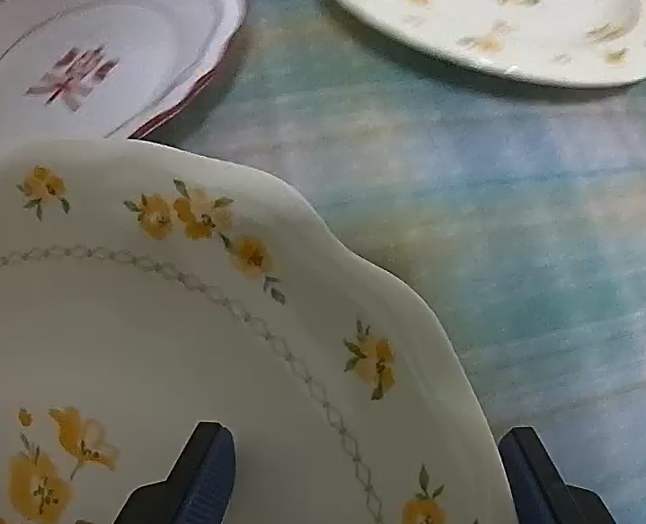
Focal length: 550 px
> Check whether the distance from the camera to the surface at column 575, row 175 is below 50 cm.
Yes
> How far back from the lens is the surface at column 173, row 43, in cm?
25.3
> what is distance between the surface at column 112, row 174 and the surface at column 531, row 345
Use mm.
152
